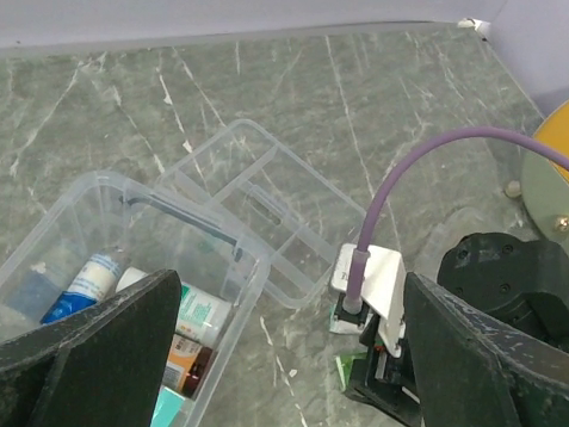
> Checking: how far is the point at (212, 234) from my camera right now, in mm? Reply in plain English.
Measured from the camera, the point at (212, 234) is 388mm away.
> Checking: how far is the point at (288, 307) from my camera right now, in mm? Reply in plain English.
The point at (288, 307) is at a depth of 483mm.
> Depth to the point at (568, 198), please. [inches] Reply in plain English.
The point at (568, 198) appears at a camera distance of 22.2in.
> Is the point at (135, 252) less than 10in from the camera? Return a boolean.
false
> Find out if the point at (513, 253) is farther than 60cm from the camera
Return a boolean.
false
